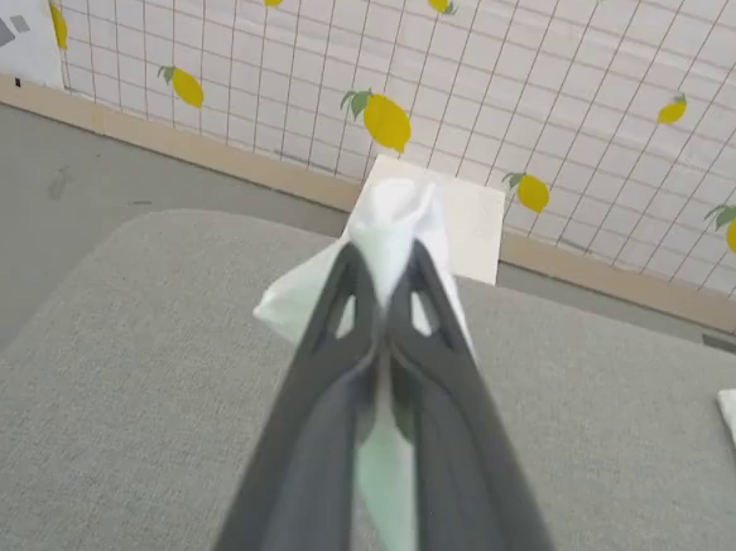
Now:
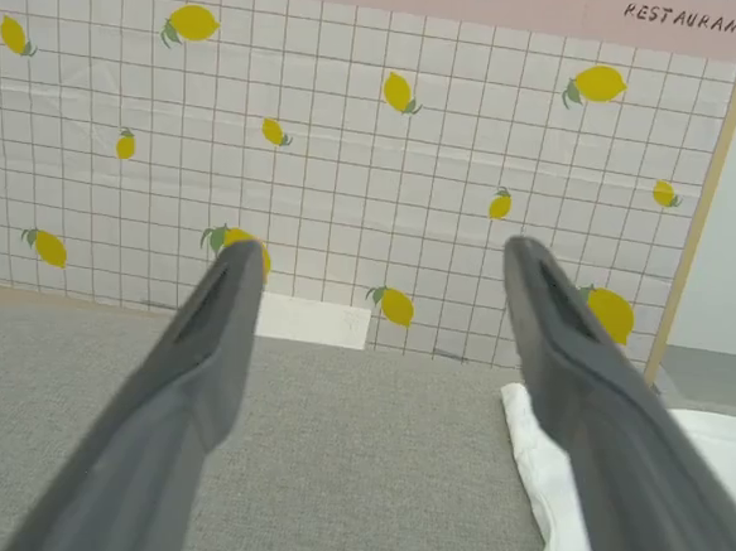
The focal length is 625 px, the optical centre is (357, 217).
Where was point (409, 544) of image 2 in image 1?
out of view
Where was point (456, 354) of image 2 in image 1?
[581, 245]
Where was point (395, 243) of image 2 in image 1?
[546, 133]
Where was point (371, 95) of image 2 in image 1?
out of view
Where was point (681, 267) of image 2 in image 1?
out of view
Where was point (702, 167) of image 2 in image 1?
out of view
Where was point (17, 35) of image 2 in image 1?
out of view
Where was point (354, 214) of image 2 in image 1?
[508, 98]
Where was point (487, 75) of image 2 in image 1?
out of view
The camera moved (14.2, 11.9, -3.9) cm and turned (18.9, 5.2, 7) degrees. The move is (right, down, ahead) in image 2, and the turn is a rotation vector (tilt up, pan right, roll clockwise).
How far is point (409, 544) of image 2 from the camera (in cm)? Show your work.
In image 1: out of view, so can't triangulate
Depth ≈ 31.9 cm
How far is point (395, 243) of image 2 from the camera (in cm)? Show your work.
In image 1: (546, 133)
Lens distortion: small
With the camera's turn undone = (546, 133) rotated by (-18.9, -5.2, -7) degrees = (487, 322)
Disparity in x = 487 - 395 = 92 px
Pixels from centre = 487 - 357 = 130 px
Depth = (focal length * move right - pixels from centre * move ahead) / disparity = (625 * 14.2 - 130 * (-3.9)) / 92 = (8875 - (-507)) / 92 = 9382 / 92 = 102.0 cm
